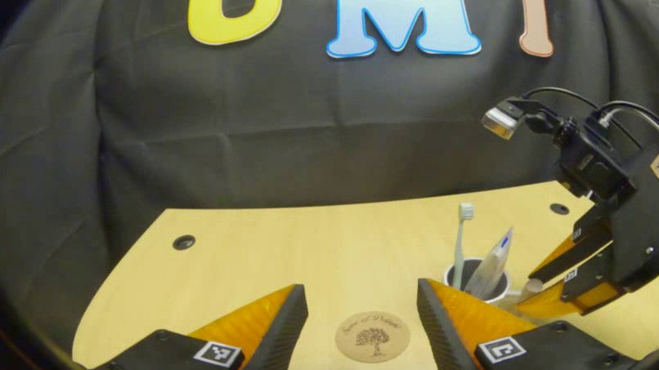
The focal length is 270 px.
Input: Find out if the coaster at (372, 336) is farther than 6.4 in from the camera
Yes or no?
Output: Yes
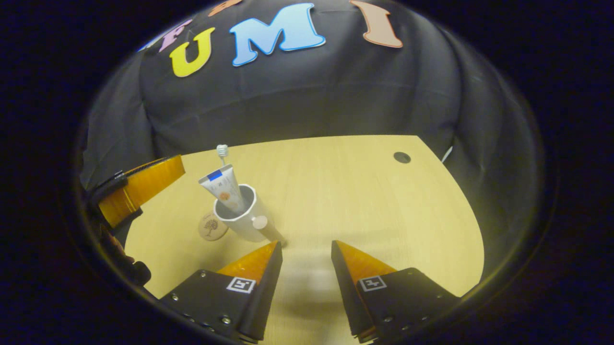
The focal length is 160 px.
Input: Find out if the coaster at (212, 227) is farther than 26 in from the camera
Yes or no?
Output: No
